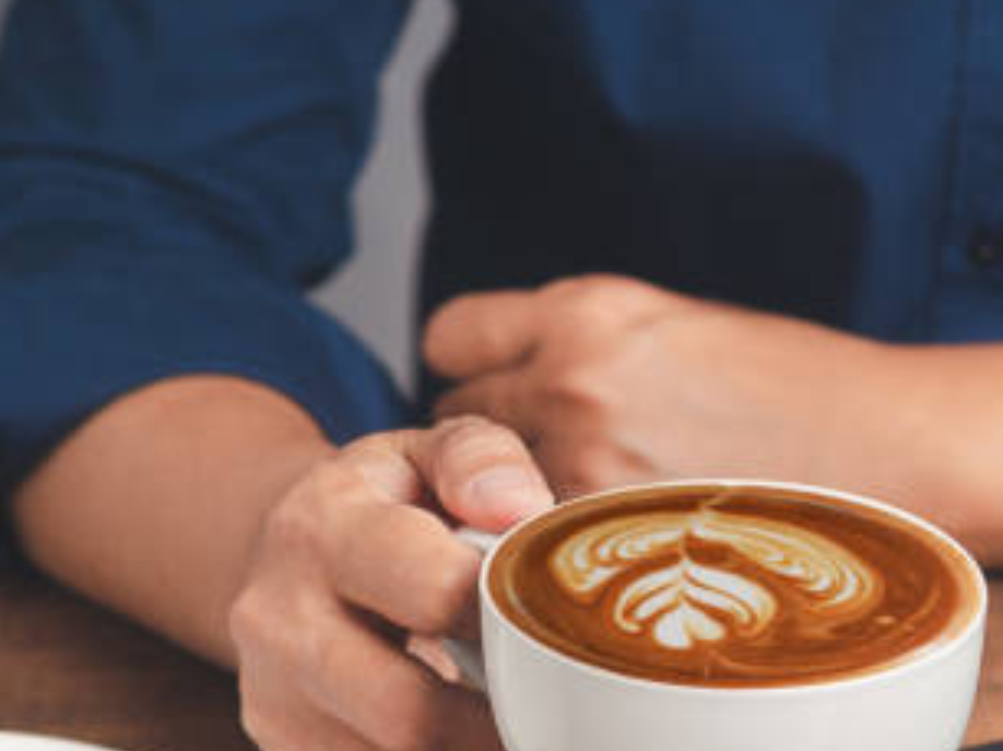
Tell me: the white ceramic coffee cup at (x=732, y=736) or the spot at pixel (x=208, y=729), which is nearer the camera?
the white ceramic coffee cup at (x=732, y=736)
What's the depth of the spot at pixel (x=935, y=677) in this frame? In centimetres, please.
61.3 cm
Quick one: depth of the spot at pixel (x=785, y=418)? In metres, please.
0.877 m
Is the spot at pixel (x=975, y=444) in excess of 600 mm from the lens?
yes
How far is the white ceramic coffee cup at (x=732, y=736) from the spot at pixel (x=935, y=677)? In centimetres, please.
4.4 cm
